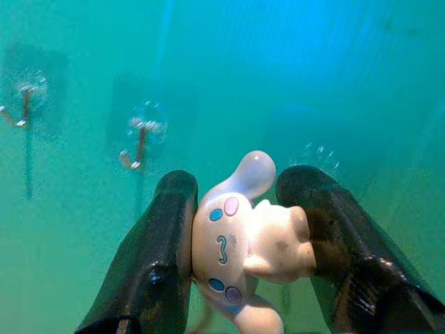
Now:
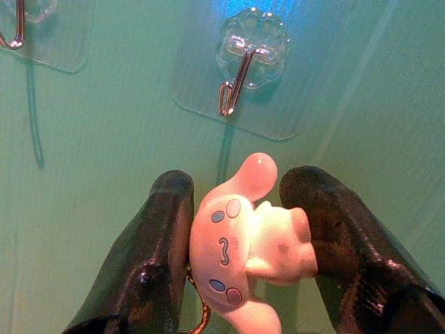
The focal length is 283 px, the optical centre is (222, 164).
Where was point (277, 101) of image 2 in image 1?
hidden
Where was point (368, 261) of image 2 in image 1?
on the gripper
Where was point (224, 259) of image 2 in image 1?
moved
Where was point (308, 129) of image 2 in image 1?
hidden
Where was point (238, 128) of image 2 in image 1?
hidden
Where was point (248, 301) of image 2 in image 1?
moved
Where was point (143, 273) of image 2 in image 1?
on the gripper
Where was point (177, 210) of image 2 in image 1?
on the gripper
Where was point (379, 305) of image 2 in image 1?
on the gripper
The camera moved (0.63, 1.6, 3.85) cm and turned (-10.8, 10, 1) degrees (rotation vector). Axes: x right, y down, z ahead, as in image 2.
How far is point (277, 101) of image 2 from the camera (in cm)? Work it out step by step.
Match in image 1: hidden, so can't triangulate
Depth by eye: about 10.8 cm
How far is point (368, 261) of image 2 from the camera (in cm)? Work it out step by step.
Match in image 1: it moves with the camera, so can't triangulate
Depth by eye: about 6.0 cm
